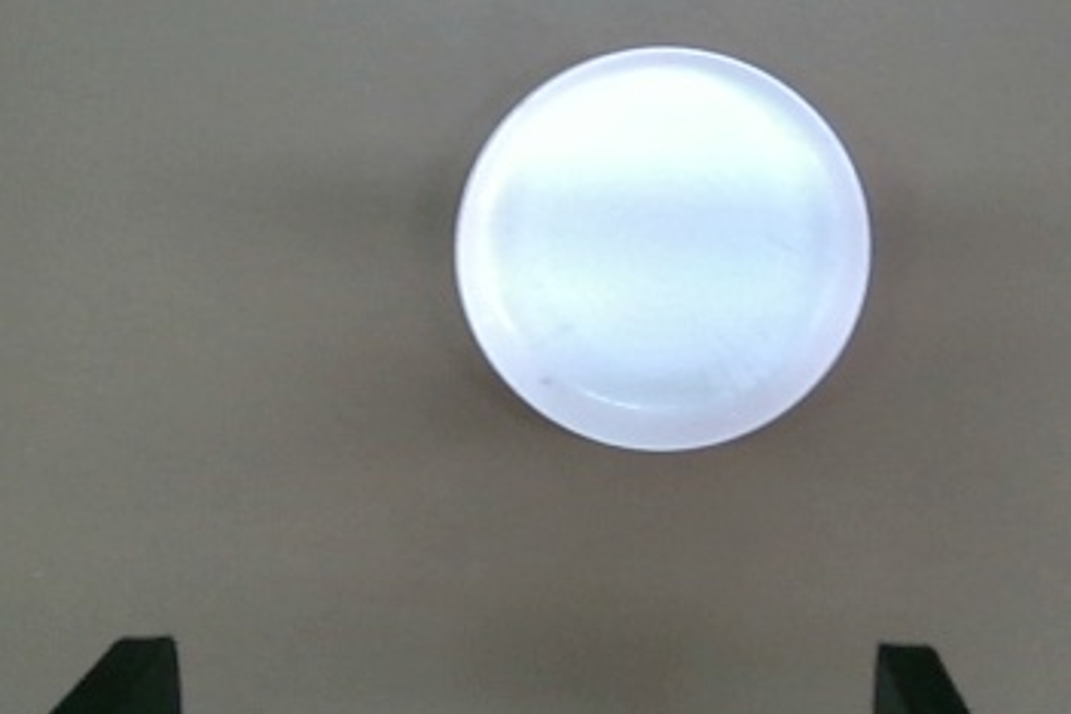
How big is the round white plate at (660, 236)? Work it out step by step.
Physical size ≈ 18.4 cm
Opposite edges: (456, 250), (868, 250)
Apparent size = 868 − 456 = 412 px
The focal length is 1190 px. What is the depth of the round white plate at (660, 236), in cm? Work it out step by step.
Depth = focal length × physical size ÷ apparent size = 1190 × 18.4 ÷ 412 = 53.1 cm
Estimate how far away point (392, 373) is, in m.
0.555
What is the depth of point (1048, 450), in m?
0.564
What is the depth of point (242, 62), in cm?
52.7
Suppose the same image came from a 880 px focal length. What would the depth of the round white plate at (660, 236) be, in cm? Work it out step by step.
Depth = focal length × physical size ÷ apparent size = 880 × 18.4 ÷ 412 = 39.3 cm
